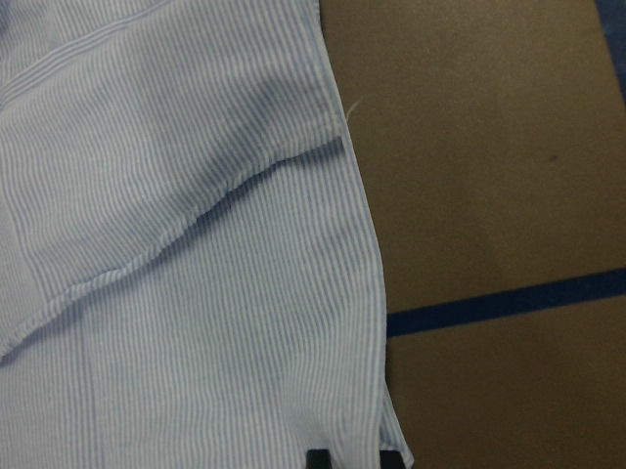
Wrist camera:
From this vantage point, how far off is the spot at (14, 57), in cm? 24.3 cm.
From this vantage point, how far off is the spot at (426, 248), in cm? 18.7 cm.
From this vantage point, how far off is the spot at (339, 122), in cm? 18.4 cm.
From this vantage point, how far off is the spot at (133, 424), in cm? 21.1 cm.
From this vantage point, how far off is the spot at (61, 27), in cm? 23.2 cm.
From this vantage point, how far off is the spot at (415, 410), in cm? 18.6 cm.
